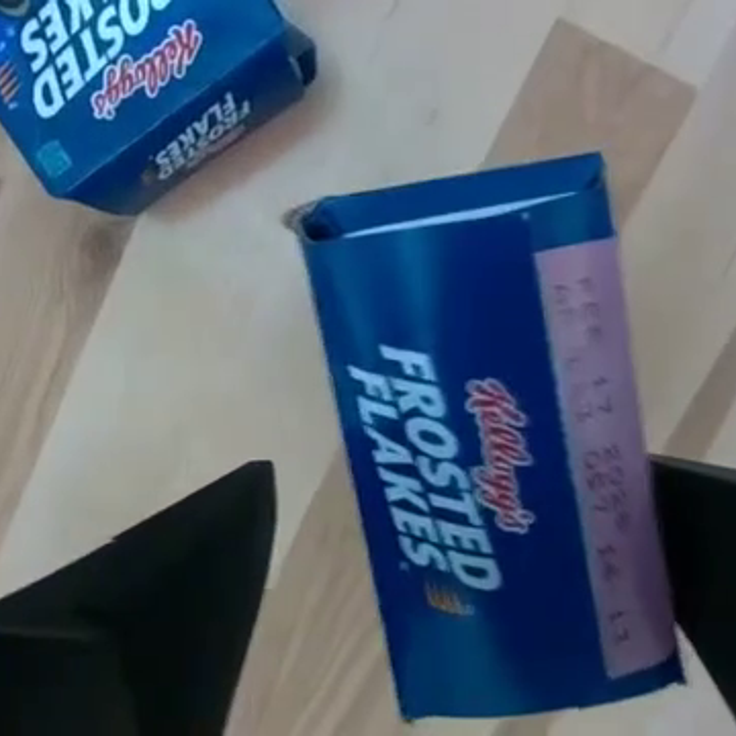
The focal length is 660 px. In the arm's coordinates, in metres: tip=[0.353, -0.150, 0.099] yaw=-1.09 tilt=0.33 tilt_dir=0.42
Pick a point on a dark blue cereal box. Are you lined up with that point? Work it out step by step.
Dark blue cereal box: at (461, 264)
Spot straight below the gripper: (448, 489)
Error right in the image ≈ -0.002 m
Error up in the image ≈ 0.033 m
Image right, in the arm's axes = (cos(yaw), sin(yaw)) = (cos(-1.09), sin(-1.09)) = (0.462, -0.887)
Image up, in the arm's axes = (-sin(yaw), cos(yaw)) = (0.887, 0.462)
Move = error right * image right + error up * image up = -0.002 * (0.462, -0.887) + 0.033 * (0.887, 0.462) = (0.028, 0.017) m
Goal = tip + move = (0.353, -0.150) + (0.028, 0.017) = (0.381, -0.133) m
Length of the move = sqrt(0.028^2 + 0.017^2) = 0.033 m
Lined up (within 0.02 m)? 0.033 >= 0.02, so no
